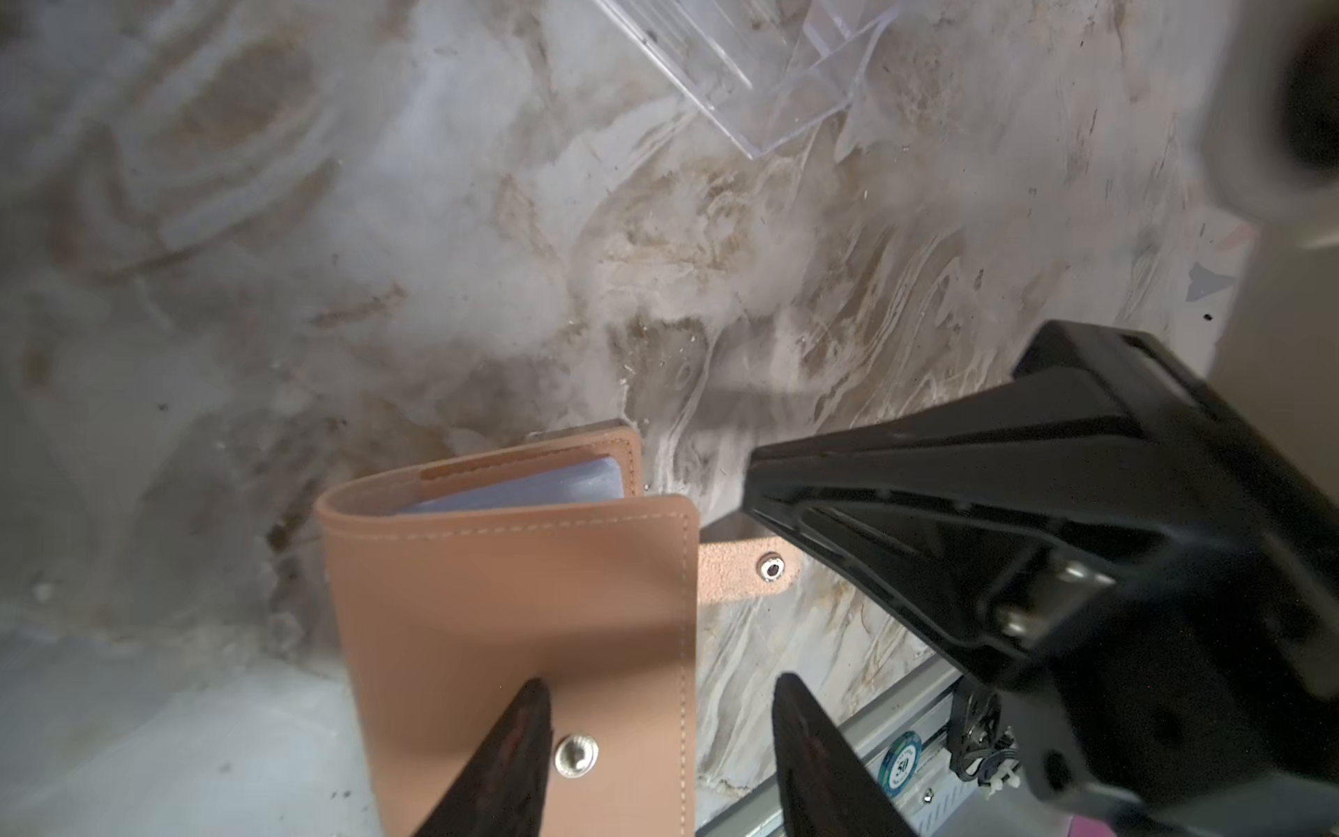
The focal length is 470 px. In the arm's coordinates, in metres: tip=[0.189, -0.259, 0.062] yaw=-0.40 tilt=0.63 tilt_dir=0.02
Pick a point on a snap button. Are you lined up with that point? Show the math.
Snap button: at (576, 754)
Where the gripper would land if it went straight down: (636, 688)
Offset right in the image: about -0.012 m
Offset up in the image: about -0.013 m
Image right, in the arm's axes = (cos(yaw), sin(yaw)) = (cos(-0.40), sin(-0.40)) = (0.921, -0.389)
Image up, in the arm's axes = (-sin(yaw), cos(yaw)) = (0.389, 0.921)
Move = offset right * image right + offset up * image up = -0.012 * (0.921, -0.389) + (-0.013) * (0.389, 0.921) = (-0.016, -0.007) m
New position = tip + move = (0.189, -0.259) + (-0.016, -0.007) = (0.173, -0.266) m
Distance to move = sqrt((-0.016)^2 + (-0.007)^2) = 0.017 m
Lined up (within 0.02 m)? 0.017 < 0.02, so yes
